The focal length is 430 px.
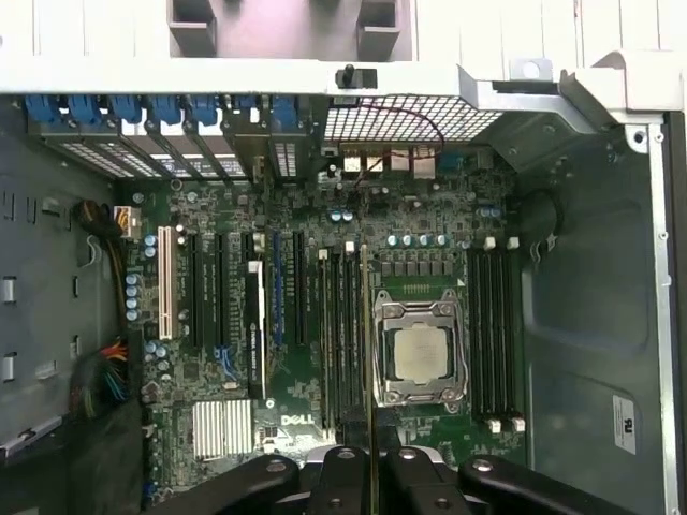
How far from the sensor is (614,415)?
25.4 centimetres

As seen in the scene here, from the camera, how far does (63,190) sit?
259 millimetres

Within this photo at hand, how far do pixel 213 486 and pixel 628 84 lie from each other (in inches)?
9.95

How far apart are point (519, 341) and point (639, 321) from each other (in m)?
0.132

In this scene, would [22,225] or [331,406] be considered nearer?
[22,225]

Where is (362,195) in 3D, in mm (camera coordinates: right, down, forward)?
(15, -55, 348)

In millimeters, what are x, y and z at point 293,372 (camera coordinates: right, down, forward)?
(-40, 88, 339)

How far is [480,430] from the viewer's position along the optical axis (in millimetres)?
351

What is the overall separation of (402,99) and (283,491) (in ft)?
0.666

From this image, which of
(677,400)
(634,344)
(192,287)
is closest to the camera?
(677,400)

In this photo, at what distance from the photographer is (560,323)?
31.1 cm

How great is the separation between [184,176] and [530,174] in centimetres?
26.9

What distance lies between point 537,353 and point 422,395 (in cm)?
9.9

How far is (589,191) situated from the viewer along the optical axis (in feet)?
0.895

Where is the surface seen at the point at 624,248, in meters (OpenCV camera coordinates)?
(0.163, -0.008, 0.244)

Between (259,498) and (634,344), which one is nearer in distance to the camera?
(259,498)

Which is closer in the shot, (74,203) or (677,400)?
(677,400)

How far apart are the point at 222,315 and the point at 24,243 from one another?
0.470 feet

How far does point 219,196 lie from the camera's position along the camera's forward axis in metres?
0.339

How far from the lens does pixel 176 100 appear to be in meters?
0.215

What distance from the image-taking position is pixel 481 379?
1.150 ft

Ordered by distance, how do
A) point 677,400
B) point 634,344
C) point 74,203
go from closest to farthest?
point 677,400, point 634,344, point 74,203

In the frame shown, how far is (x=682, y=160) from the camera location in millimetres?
211
